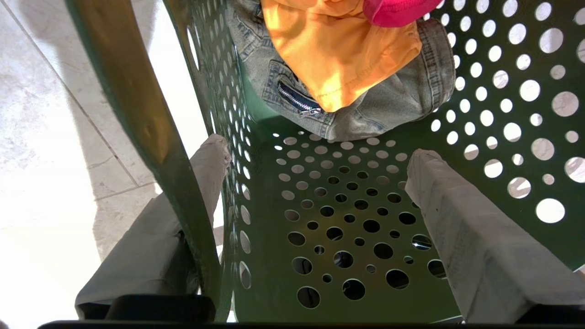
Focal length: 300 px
Question: Work out whether the point at (71, 117) or the point at (108, 206) is the more distant one.
Answer: The point at (108, 206)

Question: Work out whether the point at (22, 214) or the floor tiles at (50, 119) is the more distant one.
Answer: The point at (22, 214)

Question: Work out whether the point at (131, 163) or the point at (29, 92) is the more distant one.
Answer: The point at (131, 163)

